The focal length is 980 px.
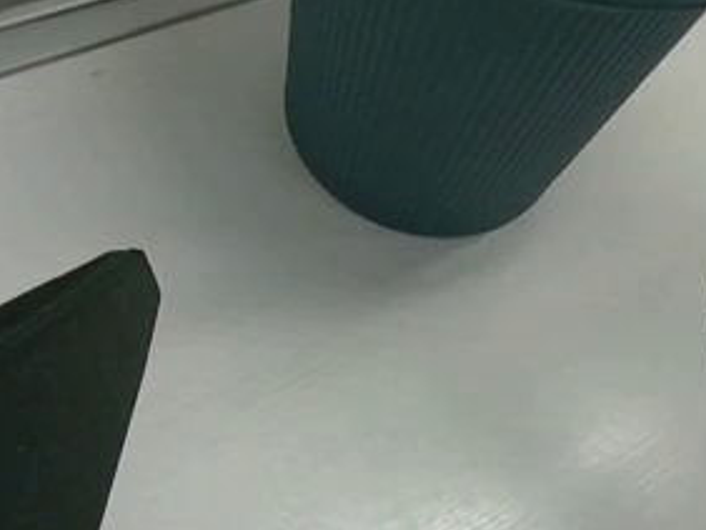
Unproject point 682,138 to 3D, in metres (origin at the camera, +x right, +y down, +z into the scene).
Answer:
(0.207, -0.079, 0.595)

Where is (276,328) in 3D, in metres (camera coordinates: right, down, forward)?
(-0.036, 0.030, 0.494)

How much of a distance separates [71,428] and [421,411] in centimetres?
37.0

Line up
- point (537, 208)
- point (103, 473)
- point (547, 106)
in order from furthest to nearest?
point (537, 208) → point (547, 106) → point (103, 473)

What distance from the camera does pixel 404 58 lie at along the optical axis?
39.4 cm

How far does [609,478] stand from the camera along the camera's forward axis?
0.489 metres

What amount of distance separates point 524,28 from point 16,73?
305 mm

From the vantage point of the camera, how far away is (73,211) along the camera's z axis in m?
0.503

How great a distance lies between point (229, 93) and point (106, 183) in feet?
0.281

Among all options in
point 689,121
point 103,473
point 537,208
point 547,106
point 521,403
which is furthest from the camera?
point 689,121

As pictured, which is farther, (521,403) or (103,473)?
(521,403)

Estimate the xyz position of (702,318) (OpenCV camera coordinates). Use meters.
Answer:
(0.196, 0.031, 0.539)

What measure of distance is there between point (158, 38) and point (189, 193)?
102 mm

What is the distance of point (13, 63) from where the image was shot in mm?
536

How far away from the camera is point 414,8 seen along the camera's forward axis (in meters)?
0.363

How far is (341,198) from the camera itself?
0.529 meters

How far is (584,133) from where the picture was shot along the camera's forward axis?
45.1 cm

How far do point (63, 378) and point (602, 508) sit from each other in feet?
1.319

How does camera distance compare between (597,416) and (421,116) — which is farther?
(597,416)

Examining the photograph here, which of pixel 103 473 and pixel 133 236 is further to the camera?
pixel 133 236

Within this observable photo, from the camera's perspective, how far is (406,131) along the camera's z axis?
441 mm

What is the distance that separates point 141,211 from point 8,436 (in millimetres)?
406

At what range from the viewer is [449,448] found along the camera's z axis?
1.582ft
